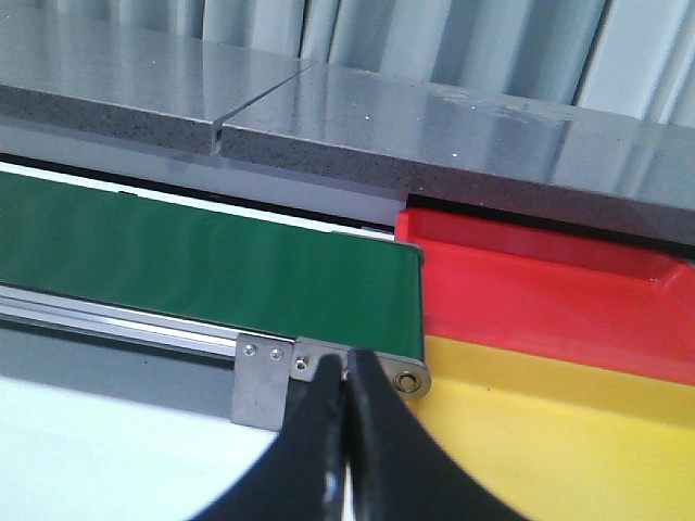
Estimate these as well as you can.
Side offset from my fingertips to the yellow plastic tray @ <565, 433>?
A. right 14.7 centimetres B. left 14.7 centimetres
A
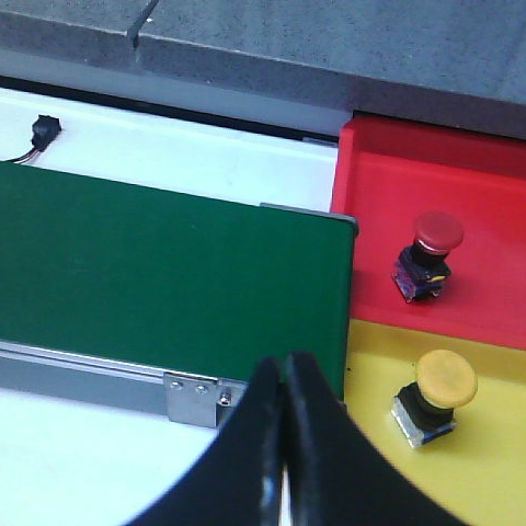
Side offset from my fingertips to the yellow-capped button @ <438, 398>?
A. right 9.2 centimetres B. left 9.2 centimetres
A
